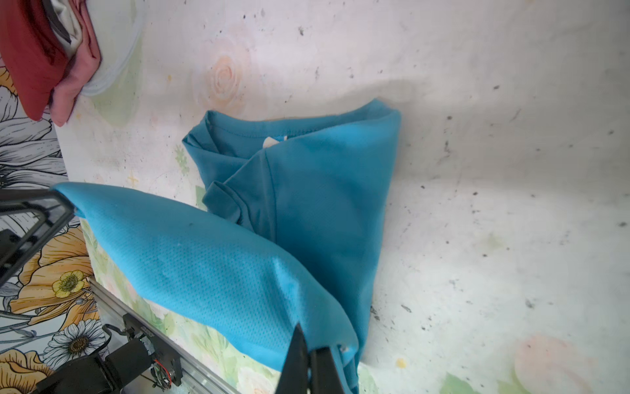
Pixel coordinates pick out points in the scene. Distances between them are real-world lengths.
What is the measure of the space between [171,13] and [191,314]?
271mm

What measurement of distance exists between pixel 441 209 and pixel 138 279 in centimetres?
17.2

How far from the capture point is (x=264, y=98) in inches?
7.38

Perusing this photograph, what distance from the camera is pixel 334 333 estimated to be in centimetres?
8.4

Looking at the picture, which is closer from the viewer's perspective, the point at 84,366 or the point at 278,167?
the point at 278,167

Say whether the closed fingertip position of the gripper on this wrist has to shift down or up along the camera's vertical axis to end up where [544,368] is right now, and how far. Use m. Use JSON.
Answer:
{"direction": "down", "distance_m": 0.038}

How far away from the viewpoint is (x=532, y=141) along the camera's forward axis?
112 millimetres

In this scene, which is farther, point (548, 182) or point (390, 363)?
point (390, 363)

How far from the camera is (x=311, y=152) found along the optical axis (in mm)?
157

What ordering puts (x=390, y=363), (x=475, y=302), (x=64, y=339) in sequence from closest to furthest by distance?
(x=475, y=302), (x=390, y=363), (x=64, y=339)

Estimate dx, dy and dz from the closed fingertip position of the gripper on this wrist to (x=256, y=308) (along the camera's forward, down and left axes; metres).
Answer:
(0.001, -0.010, 0.022)

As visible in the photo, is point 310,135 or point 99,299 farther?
point 99,299

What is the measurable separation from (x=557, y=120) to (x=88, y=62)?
49.4 centimetres

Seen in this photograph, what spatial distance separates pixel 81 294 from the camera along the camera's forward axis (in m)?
0.58

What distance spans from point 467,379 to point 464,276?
0.07 m

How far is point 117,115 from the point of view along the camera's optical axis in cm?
32.0

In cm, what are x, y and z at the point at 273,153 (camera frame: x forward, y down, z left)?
(17.2, -4.0, 2.8)

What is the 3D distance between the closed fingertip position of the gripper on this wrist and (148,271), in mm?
79

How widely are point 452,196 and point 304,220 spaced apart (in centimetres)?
9.9

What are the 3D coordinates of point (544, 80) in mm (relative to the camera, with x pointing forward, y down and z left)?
(106, -58, -113)

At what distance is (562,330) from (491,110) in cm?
12.1

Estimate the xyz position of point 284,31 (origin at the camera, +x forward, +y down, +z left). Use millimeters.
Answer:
(166, -125, 19)

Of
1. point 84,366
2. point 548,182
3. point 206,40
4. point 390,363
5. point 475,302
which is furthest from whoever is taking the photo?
point 84,366

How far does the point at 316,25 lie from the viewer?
0.15 meters

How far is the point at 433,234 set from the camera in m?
0.14

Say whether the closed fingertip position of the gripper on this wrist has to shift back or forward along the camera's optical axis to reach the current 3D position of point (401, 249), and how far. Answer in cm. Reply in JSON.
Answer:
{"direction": "forward", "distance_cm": 6.3}

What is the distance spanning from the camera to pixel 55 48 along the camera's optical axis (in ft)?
0.96
